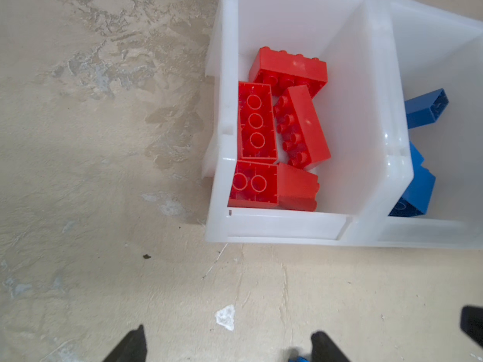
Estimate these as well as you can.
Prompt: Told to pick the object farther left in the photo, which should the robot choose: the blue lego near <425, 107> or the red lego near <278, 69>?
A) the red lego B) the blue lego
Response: A

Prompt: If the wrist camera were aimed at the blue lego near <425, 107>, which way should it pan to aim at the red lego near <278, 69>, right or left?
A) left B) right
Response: A

